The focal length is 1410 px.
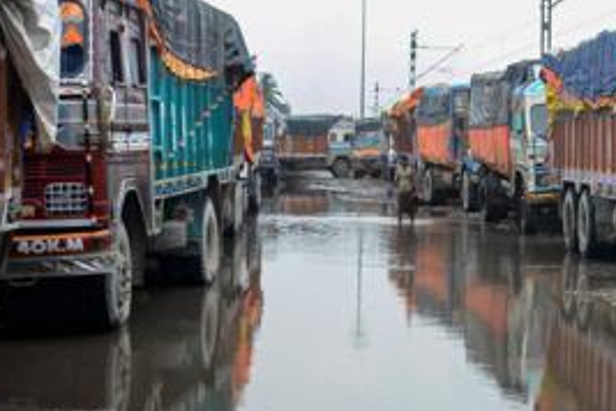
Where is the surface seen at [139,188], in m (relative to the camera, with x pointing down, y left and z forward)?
(-0.16, 1.54, 13.26)

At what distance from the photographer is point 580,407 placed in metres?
9.57

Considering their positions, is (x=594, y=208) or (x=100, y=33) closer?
(x=100, y=33)

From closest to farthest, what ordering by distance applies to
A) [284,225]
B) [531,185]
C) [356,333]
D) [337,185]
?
[356,333]
[531,185]
[284,225]
[337,185]

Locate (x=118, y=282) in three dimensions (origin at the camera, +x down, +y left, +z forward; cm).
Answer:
(67, 162, 1242)

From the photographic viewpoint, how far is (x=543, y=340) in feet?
41.5

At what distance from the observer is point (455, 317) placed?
1428 cm

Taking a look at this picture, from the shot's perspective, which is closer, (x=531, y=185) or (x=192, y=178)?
(x=192, y=178)

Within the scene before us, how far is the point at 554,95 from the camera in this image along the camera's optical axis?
2423cm

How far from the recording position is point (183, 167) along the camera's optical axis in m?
15.9

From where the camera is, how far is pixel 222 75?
63.2ft

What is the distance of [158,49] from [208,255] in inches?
143

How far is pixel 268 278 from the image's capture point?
18078 millimetres

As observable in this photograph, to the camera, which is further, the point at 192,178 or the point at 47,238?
the point at 192,178

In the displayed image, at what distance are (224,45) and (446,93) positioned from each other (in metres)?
18.7

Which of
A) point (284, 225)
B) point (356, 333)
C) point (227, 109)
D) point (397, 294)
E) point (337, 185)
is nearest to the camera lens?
point (356, 333)

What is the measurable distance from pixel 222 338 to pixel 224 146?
7.38 metres

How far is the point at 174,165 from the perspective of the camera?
15.3 metres

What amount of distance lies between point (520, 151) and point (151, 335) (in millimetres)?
14373

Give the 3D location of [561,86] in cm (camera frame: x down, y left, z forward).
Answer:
(-202, -429, 2360)

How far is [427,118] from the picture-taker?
131 feet

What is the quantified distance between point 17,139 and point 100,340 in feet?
8.39

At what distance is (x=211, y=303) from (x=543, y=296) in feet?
12.6
